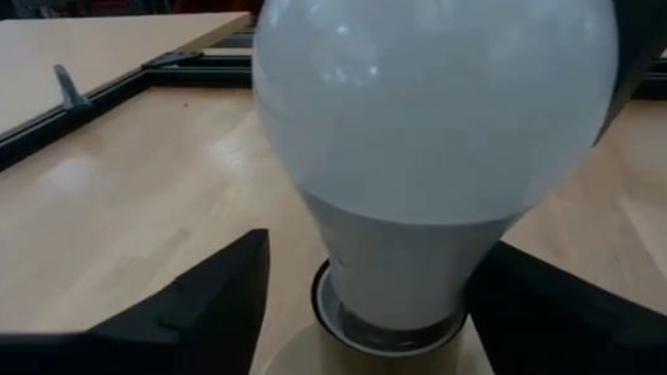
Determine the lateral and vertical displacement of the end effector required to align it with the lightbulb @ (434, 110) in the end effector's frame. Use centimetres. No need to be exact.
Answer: Right: 0 cm; up: 4 cm
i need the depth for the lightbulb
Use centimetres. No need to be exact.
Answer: 5 cm
